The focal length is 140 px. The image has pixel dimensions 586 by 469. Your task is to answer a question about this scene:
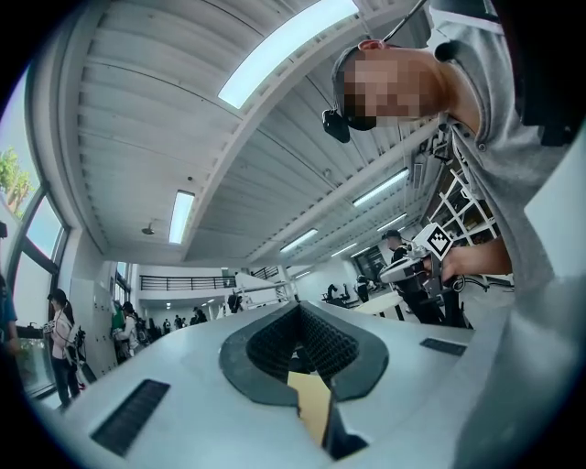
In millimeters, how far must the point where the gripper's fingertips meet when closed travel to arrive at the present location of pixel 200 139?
1693

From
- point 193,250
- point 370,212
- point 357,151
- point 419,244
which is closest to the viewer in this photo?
point 419,244

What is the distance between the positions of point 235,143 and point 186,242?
6.625ft

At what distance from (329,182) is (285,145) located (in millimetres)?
1087

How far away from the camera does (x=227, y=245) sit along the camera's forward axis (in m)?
3.12

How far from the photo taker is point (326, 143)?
157.7 centimetres

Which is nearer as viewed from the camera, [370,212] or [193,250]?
[193,250]

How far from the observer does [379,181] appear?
2.59 metres

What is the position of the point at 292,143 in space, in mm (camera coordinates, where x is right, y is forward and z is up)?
(-41, 1468, 1076)

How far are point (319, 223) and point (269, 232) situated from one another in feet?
4.09

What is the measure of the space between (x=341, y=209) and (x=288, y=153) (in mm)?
2031

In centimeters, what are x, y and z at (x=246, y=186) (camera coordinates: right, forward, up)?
(-69.7, 183.9, 67.5)

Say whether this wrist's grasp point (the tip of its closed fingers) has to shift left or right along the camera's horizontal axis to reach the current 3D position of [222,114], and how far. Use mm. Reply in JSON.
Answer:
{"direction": "left", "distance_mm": 691}

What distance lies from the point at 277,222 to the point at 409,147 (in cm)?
284.1

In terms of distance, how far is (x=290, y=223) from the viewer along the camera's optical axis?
3107 millimetres

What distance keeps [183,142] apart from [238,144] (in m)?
0.60

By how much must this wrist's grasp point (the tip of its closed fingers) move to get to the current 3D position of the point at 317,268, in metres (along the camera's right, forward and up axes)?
(0.814, 5.113, -1.299)

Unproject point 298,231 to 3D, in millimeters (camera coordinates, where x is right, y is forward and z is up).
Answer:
(48, 3211, 63)

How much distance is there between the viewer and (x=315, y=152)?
5.470 feet

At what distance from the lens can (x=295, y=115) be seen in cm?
118.4

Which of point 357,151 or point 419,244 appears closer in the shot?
point 419,244

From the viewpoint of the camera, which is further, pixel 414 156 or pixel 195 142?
pixel 414 156

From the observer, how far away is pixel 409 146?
5.427 ft

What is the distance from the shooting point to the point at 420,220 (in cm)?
466.8

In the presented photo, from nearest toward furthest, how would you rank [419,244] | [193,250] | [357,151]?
1. [419,244]
2. [357,151]
3. [193,250]

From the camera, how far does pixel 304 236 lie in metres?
3.16

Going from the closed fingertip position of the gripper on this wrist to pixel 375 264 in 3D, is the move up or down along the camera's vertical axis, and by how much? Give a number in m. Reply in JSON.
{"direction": "down", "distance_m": 1.165}
